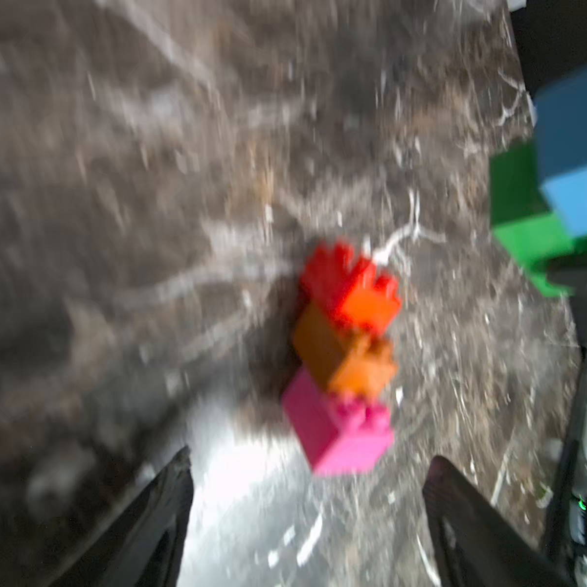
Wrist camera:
The distance separating the pink brick seen at 345,431 from the fingertips is 2 cm.
You point straight at the orange brick seen at 351,365 after moving 2 cm to the right and 1 cm up.
